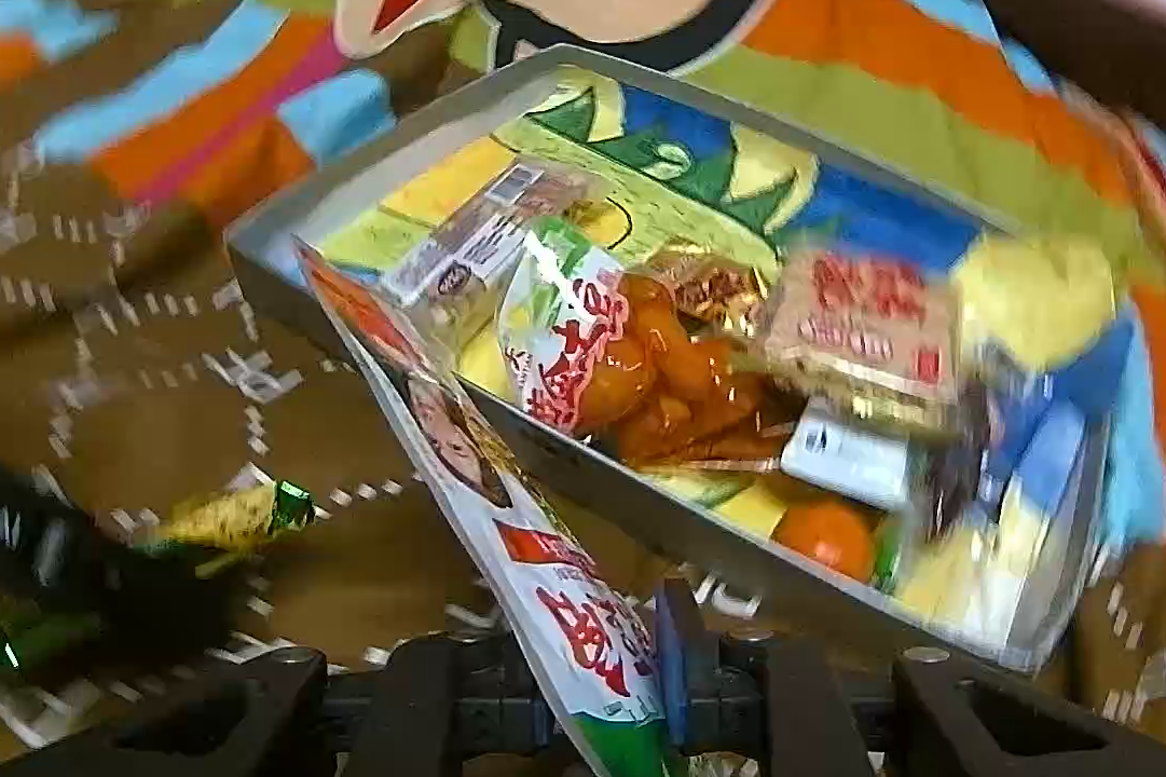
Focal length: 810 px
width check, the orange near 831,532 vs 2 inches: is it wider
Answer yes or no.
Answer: no
